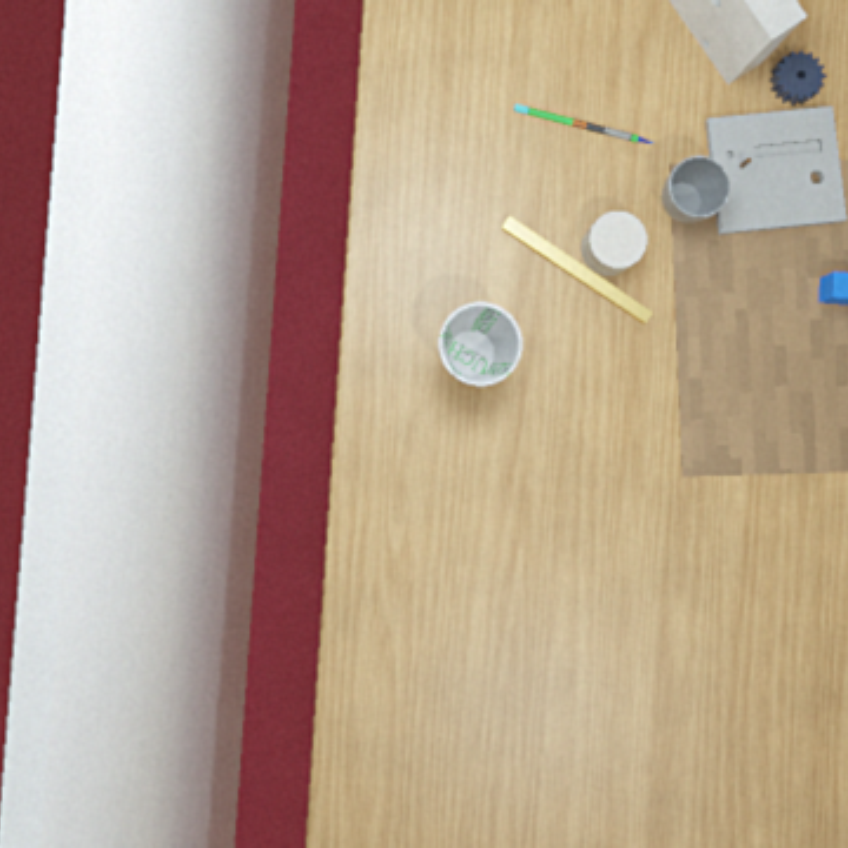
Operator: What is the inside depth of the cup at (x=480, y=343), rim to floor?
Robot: 2.8 inches
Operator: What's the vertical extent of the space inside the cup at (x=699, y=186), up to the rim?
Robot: 2.1 inches
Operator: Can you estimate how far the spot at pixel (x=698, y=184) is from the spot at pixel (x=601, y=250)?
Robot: 4.8 inches
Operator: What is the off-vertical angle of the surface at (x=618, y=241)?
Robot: 90 deg
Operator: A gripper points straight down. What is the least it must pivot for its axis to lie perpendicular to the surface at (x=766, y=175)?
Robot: 0 deg
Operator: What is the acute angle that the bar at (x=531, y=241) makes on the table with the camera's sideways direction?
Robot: 34 deg
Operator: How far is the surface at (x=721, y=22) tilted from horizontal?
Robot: 90 deg
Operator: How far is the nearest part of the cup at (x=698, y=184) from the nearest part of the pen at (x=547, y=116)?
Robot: 1.5 inches
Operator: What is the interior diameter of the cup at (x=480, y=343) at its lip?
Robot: 2.6 inches
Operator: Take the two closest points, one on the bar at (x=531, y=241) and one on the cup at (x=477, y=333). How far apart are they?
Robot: 3.4 inches
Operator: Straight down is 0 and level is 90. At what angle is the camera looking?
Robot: 5 deg
